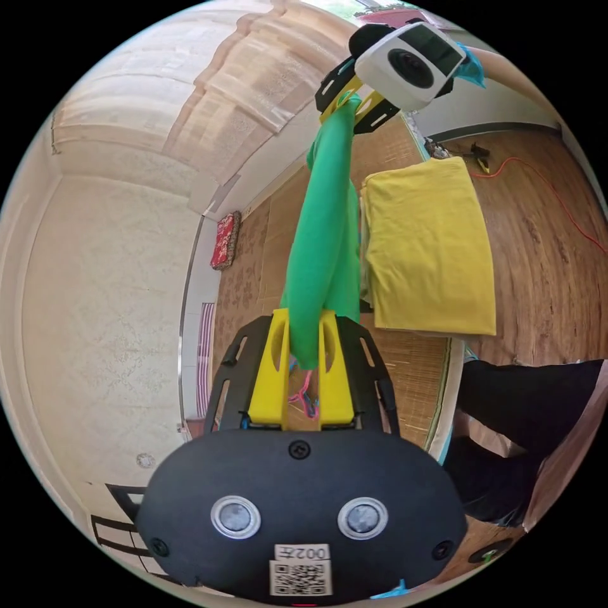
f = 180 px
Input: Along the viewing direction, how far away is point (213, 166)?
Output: 1028mm
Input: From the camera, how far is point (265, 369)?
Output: 80mm
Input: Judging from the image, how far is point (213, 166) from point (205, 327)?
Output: 1521mm
